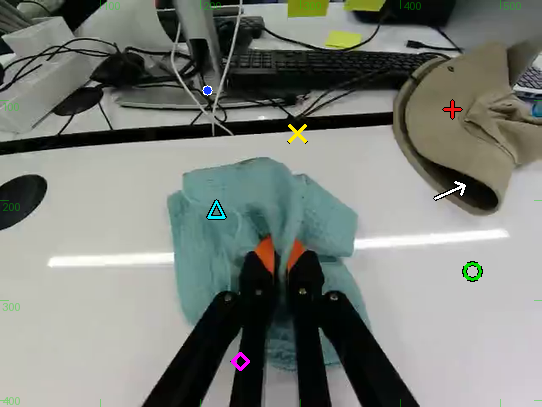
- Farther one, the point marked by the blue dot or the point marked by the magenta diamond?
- Between the point marked by the blue dot and the point marked by the magenta diamond, the greater distance from the camera belongs to the point marked by the blue dot.
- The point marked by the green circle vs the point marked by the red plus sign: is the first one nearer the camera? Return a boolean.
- true
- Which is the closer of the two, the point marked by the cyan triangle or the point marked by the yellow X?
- In the comparison between the point marked by the cyan triangle and the point marked by the yellow X, the closer to the camera is the point marked by the cyan triangle.
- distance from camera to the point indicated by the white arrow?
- Measured from the camera, the point indicated by the white arrow is 26.1 centimetres away.
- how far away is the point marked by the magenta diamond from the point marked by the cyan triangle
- Taking depth into account, the point marked by the cyan triangle and the point marked by the magenta diamond are 12.8 centimetres apart.
